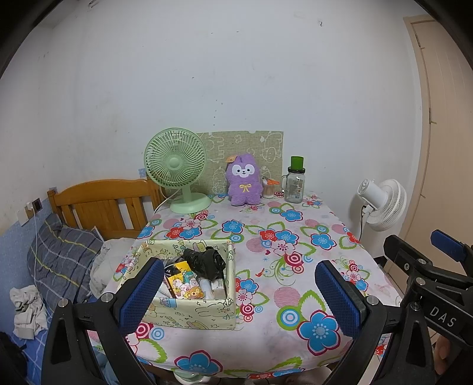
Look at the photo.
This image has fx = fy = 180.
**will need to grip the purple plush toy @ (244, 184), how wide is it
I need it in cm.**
Around 12.5 centimeters

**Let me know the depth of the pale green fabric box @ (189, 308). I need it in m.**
Around 0.231 meters

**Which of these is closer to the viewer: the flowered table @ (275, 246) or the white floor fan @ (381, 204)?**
The flowered table

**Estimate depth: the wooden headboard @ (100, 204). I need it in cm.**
Around 80.7 centimeters

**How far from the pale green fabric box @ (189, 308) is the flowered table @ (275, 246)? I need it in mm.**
Around 315 millimeters

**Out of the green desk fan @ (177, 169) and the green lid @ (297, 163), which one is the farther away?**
The green lid

